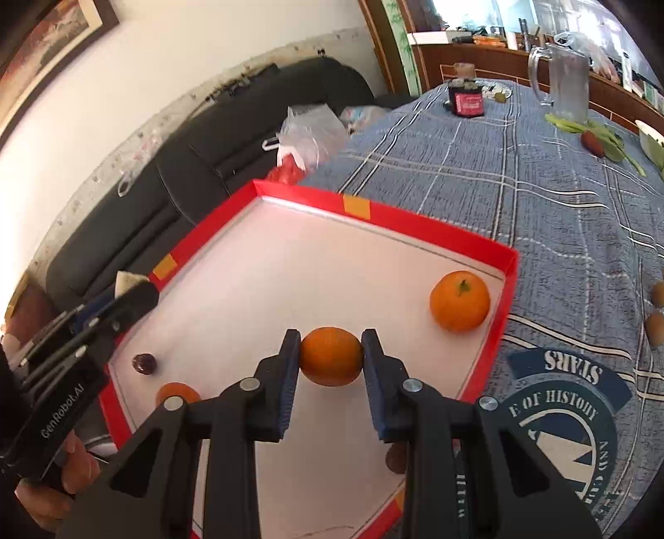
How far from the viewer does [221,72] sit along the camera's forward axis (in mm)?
835

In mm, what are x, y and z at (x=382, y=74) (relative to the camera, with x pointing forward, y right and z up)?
(1208, 333, 1243)

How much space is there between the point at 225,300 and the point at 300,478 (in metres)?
0.14

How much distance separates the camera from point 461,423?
6.3 cm

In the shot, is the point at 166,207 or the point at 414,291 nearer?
the point at 414,291

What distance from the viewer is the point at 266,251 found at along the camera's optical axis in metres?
0.22

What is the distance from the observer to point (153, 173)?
0.73 metres

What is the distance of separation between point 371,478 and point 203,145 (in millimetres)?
1045

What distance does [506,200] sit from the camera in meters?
0.18

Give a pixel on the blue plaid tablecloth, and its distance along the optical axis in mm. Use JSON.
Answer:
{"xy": [539, 186], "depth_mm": 176}

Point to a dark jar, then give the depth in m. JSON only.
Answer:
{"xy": [466, 97], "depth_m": 0.274}

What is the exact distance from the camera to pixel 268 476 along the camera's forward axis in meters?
0.10

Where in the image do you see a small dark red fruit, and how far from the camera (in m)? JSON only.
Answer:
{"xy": [144, 364], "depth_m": 0.156}

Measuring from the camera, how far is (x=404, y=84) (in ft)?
3.73

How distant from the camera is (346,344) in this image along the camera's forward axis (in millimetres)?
108

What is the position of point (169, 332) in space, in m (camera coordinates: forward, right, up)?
(0.187, -0.138, -0.051)

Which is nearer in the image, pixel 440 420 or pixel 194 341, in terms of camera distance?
pixel 440 420

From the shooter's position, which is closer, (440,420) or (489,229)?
(440,420)

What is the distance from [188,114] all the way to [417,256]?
3.961 feet

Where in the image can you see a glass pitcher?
(566, 83)

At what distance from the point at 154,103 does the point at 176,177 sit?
44.3cm
